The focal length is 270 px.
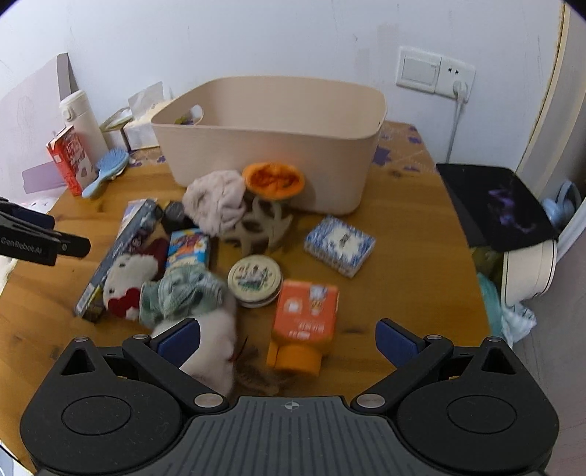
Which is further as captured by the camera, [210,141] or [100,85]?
[100,85]

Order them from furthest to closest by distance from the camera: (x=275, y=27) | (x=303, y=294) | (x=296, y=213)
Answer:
(x=275, y=27), (x=296, y=213), (x=303, y=294)

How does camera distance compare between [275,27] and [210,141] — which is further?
[275,27]

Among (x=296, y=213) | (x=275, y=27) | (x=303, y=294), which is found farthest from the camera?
(x=275, y=27)

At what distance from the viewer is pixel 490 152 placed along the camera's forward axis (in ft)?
1.743

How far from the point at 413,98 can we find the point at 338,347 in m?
0.542

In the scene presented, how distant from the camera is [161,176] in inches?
16.31

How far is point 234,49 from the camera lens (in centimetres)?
49.7

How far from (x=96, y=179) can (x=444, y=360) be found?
591 millimetres

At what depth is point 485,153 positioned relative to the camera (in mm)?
538

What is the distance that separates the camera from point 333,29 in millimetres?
435

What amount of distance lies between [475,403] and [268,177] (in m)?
0.252

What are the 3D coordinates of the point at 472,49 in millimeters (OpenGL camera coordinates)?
(369, 403, -375)

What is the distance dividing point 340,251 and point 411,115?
0.453 metres

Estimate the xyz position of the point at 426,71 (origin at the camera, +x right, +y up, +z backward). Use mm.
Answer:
(279, 357, -452)

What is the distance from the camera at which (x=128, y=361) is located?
0.071 m

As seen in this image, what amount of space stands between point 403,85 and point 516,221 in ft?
1.204

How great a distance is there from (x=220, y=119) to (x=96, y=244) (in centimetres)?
29.1

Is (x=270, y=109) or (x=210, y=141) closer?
(x=210, y=141)

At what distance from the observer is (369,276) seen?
0.885 ft

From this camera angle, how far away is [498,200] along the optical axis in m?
0.448

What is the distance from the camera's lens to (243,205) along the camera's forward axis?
0.270 meters

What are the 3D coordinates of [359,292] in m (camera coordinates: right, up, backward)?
(0.065, -0.052, -0.259)
